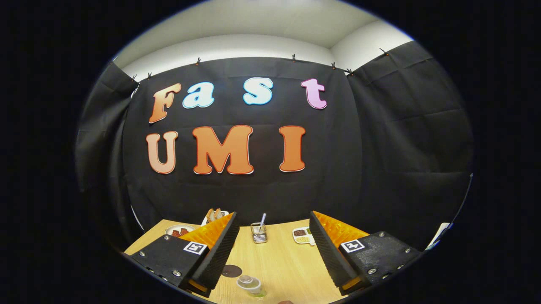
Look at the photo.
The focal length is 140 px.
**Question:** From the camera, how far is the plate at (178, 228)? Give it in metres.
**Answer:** 0.544 m.

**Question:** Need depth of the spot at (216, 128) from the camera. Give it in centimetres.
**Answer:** 70.1 cm.

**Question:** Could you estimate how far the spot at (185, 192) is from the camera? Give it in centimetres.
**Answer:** 68.0 cm.

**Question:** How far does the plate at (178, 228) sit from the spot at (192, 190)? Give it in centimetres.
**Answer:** 28.7 cm.

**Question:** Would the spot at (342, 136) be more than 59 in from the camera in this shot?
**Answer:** No.

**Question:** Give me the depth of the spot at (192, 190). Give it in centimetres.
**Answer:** 68.6 cm.

